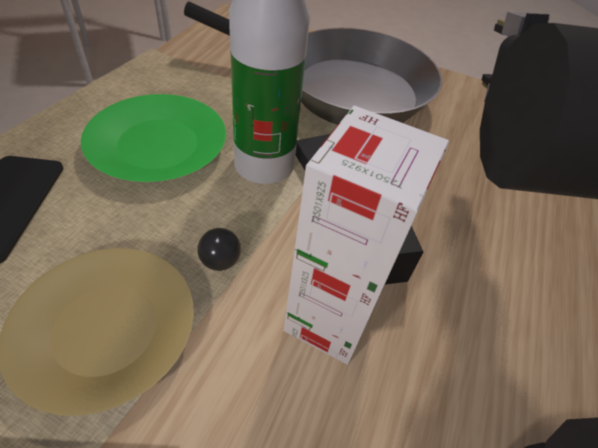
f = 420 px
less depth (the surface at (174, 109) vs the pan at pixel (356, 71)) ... The surface at (174, 109).
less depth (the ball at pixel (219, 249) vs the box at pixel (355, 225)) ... The box.
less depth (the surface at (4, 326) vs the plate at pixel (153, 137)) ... The surface at (4, 326).
